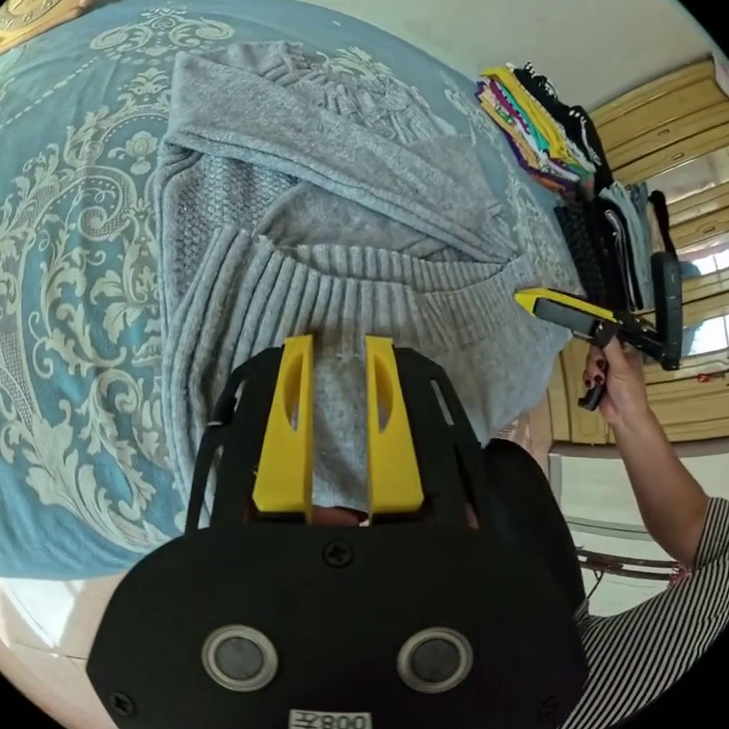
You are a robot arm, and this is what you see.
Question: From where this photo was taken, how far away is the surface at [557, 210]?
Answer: About 59.7 centimetres.

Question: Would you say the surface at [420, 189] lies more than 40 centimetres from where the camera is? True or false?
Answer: false

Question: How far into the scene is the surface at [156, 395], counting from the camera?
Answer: 12.8 centimetres or so.

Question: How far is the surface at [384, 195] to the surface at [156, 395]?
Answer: Around 22.9 centimetres, point to point.

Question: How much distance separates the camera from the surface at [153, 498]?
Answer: It's roughly 11.6 centimetres from the lens.

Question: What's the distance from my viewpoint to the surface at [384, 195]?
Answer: Roughly 20.4 centimetres from the viewpoint.

